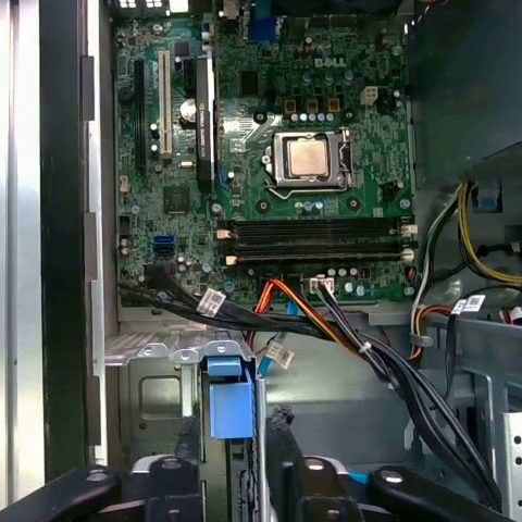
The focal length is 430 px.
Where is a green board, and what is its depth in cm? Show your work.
Pixel: (350, 54)
Opposite edges: (117, 161), (407, 159)
Size in the image = √((407 − 117)² + (161 − 159)²) = 290 px
Physical size ≈ 24.4 cm
Depth = focal length × physical size / size in the image = 430 × 24.4 / 290 = 36.2 cm
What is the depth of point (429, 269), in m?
0.355
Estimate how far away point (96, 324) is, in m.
0.202
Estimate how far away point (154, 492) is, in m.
0.095
